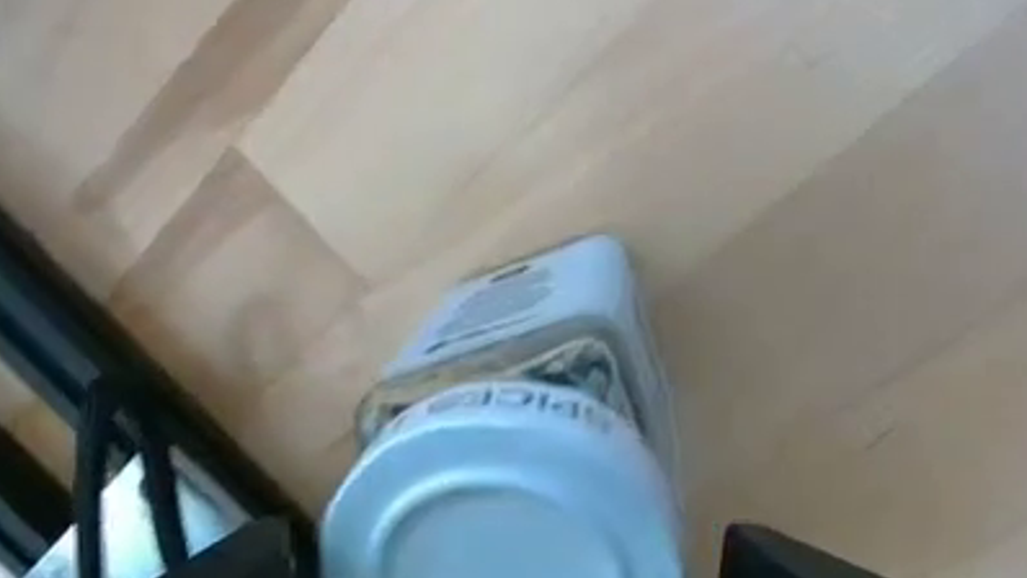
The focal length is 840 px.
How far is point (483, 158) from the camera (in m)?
0.188
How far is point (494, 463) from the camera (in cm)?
9.0
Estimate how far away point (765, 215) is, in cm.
17.9
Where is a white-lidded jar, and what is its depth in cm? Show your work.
Pixel: (501, 527)
Edges: (337, 495), (669, 480)
Size in pixels = sqrt((669 - 337)^2 + (495 - 480)^2) = 332 px
Actual size: about 3.8 cm
Depth = focal length * actual size / size in pixels = 840 * 3.8 / 332 = 9.6 cm
